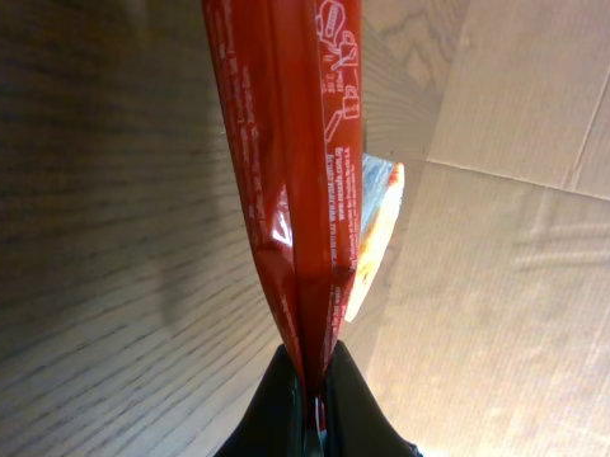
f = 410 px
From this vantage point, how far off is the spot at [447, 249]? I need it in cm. around 53.4 centimetres
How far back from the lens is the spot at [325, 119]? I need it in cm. around 7.1 centimetres
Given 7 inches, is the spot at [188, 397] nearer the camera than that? yes
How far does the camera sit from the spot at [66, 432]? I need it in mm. around 88 millimetres
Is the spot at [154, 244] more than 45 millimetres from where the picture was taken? yes
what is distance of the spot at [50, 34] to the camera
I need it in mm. around 62 millimetres
